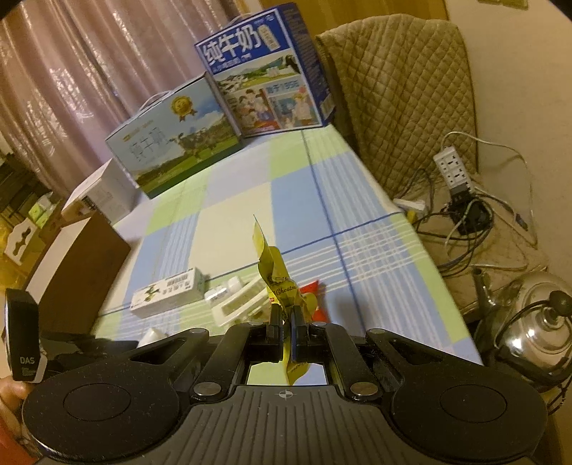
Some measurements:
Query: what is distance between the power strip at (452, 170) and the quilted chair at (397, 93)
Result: approximately 263 millimeters
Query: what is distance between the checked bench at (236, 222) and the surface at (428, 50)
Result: approximately 632 millimeters
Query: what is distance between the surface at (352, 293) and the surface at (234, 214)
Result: approximately 244 millimeters
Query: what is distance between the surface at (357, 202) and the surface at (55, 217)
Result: approximately 1461 millimeters
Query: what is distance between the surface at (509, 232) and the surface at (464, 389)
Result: approximately 730 millimeters
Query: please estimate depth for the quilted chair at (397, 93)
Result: approximately 539 millimeters
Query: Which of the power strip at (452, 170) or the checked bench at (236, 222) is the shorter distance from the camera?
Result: the checked bench
